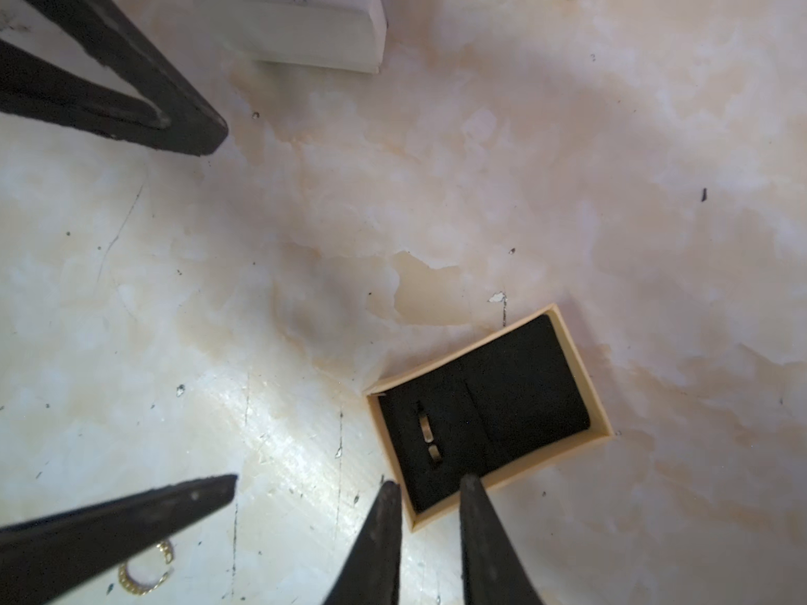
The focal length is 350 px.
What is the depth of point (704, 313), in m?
0.151
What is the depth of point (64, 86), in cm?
9.5
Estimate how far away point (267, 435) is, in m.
0.151
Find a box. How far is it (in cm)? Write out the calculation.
Location: (492, 410)
Edges: (389, 459), (585, 370)
Size in the image = √((585 − 389)² + (459 − 370)²) = 215 px
Physical size ≈ 7.9 cm
Depth = focal length × physical size ÷ size in the image = 350 × 7.9 ÷ 215 = 12.9 cm
